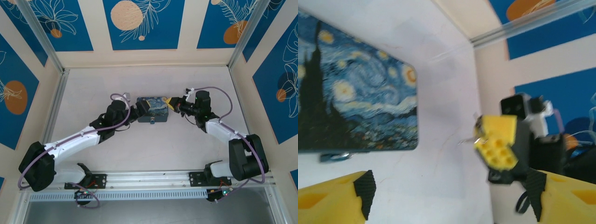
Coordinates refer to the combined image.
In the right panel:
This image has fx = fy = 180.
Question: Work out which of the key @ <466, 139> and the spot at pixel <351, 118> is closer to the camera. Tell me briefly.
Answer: Going with the spot at pixel <351, 118>.

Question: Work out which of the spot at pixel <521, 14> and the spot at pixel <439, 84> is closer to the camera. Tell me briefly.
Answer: Going with the spot at pixel <439, 84>.

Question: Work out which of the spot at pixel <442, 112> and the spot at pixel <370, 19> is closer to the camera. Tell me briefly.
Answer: Going with the spot at pixel <370, 19>.

